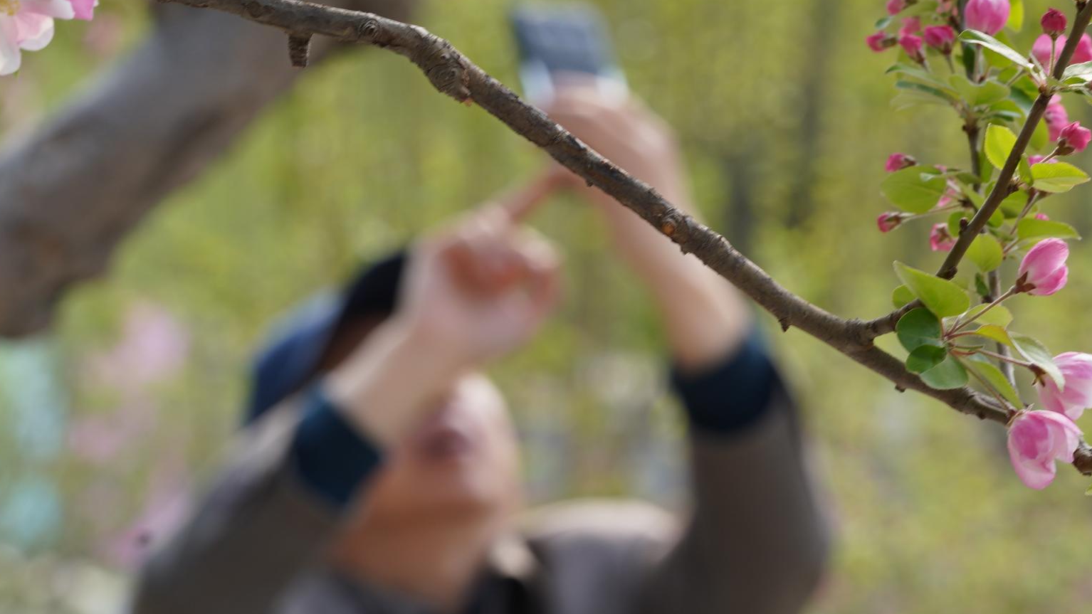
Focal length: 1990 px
the diagonal tree limb located at x=511, y=117 distance from viewpoint = 0.79m
measured depth of the dark blue cap located at x=317, y=332 = 1.79m
depth reading for the spot at pixel x=358, y=444 = 1.52m
farther from lens, the spot at pixel x=216, y=64 or the smartphone located at x=562, y=46 = the smartphone located at x=562, y=46
